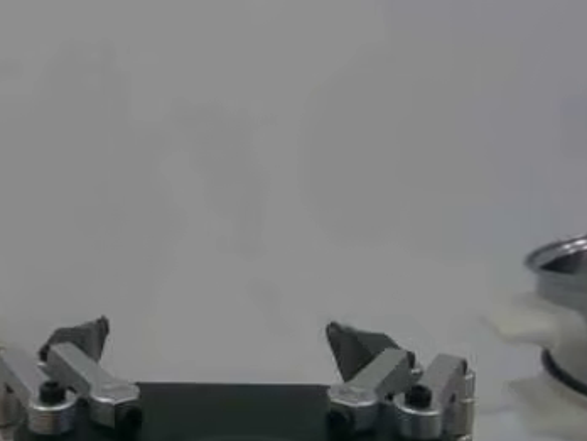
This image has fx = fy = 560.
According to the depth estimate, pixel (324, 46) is 0.711 m from the camera.
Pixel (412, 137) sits 0.712 m from the camera.
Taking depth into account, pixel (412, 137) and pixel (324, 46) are 0.157 m apart.
